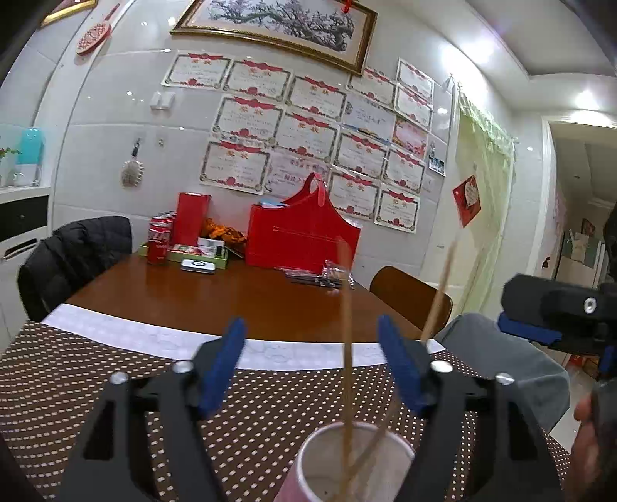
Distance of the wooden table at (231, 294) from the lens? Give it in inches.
21.4 inches

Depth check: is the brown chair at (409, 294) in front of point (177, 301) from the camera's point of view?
no

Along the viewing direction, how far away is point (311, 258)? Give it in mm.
857 millimeters

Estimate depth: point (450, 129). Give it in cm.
113.1 centimeters

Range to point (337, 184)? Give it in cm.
102.5 centimeters

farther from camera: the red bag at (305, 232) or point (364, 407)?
the red bag at (305, 232)

